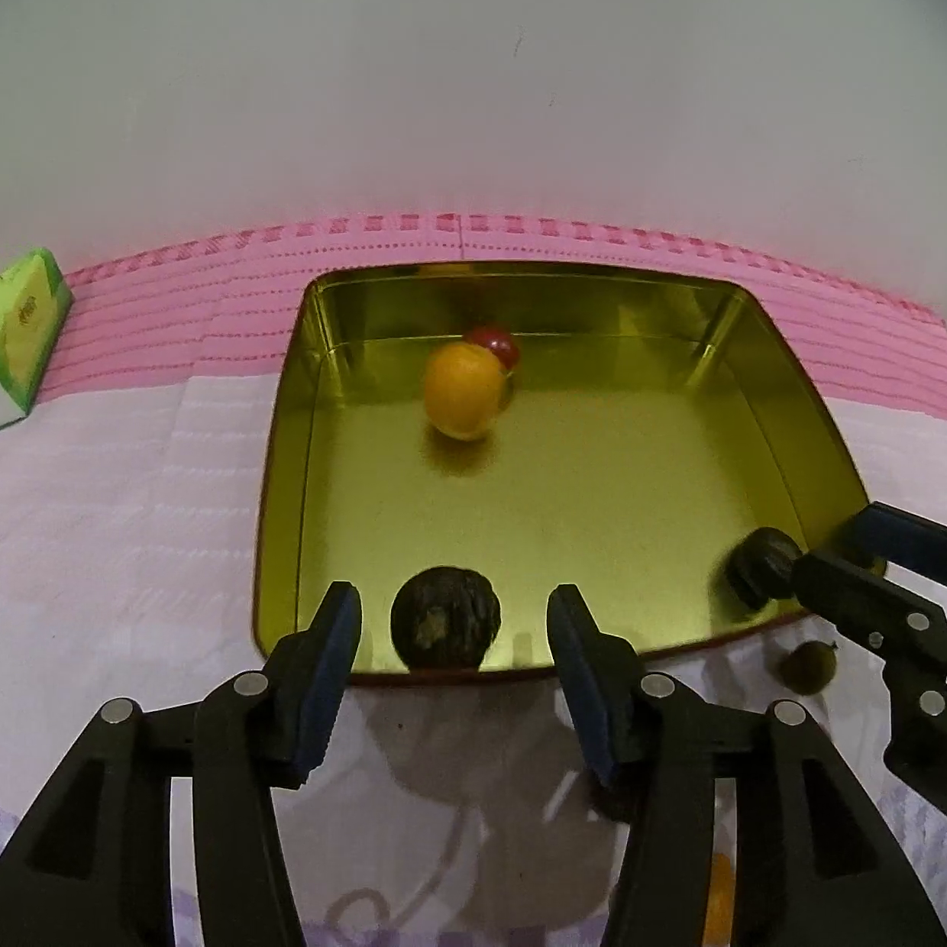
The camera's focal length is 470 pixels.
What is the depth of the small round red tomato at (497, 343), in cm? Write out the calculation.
True span ≈ 2.6 cm
Endpoints: (475, 328), (519, 359)
Apparent span = sqrt((519 - 475)^2 + (359 - 328)^2) = 54 px
Distance = focal length * true span / apparent span = 470 * 2.6 / 54 = 22.6 cm
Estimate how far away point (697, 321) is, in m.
0.24
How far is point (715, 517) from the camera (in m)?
0.19
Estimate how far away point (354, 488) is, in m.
0.20
